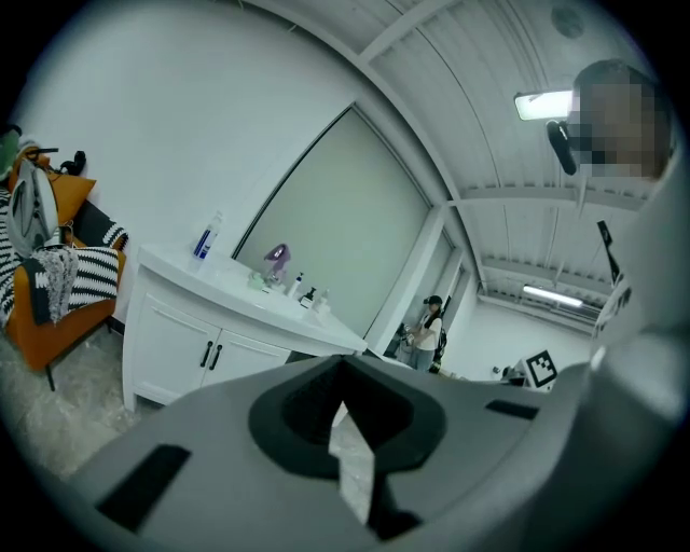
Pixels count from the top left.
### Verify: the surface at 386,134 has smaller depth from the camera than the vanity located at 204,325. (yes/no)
no

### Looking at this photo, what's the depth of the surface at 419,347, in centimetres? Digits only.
196.1

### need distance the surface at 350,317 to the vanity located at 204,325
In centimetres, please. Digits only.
136.4

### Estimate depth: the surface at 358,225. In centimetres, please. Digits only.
146.0

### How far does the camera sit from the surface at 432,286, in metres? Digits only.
2.436

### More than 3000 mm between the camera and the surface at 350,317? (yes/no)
no

